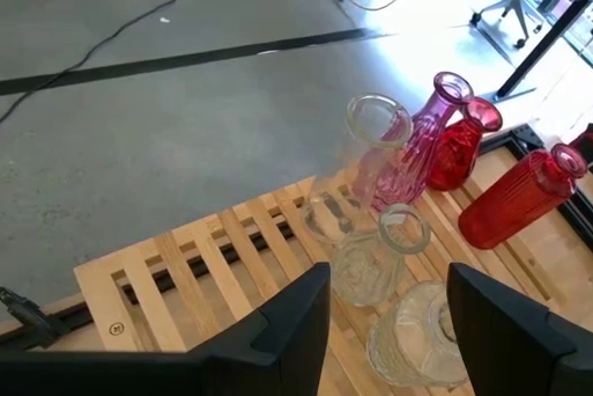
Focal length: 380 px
> If the gripper is at the image centre, which way, right or left, must it move in the image to get away from the red vase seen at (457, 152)?
Left
> Which gripper side, right or left, should face away from the red vase for a sideways push, as the camera sees it?
Left
